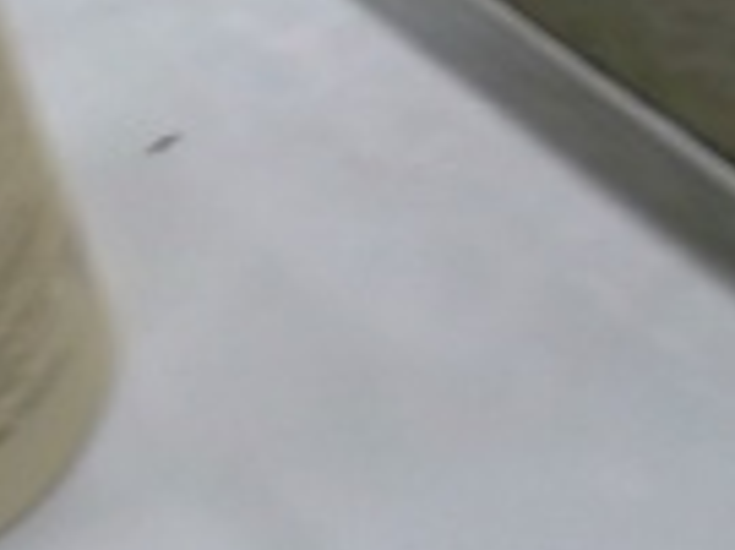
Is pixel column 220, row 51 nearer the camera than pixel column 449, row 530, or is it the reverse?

Pixel column 449, row 530.

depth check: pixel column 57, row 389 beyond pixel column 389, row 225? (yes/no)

No.

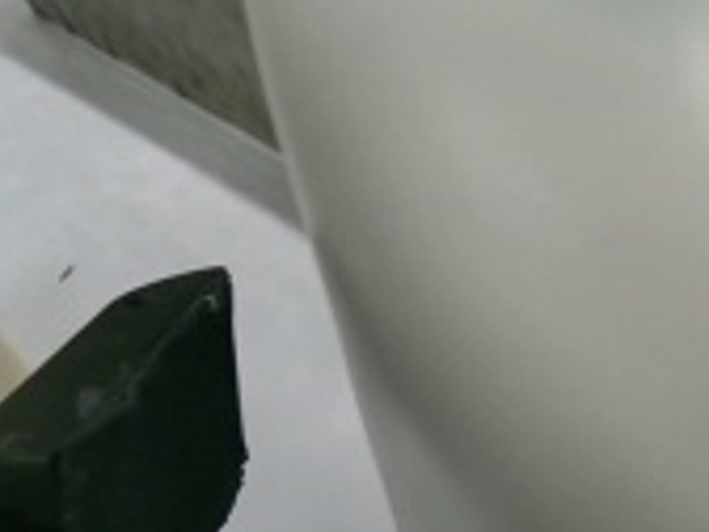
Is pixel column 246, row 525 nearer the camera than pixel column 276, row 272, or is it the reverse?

Pixel column 246, row 525.

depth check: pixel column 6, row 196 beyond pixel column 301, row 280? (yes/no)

Yes.

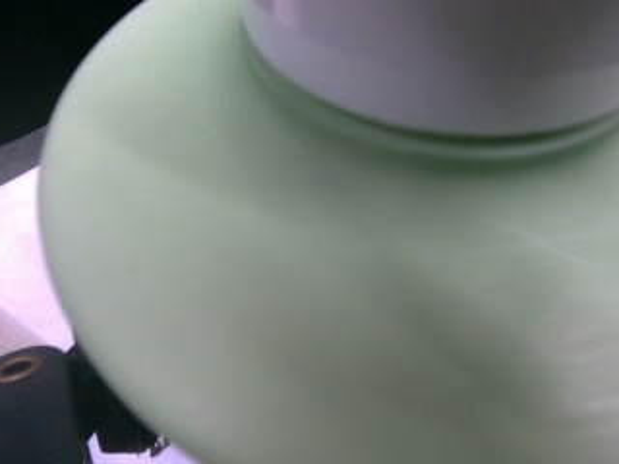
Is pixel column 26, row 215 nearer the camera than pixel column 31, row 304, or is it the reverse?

Pixel column 31, row 304.

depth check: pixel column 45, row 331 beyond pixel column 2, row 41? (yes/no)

No.

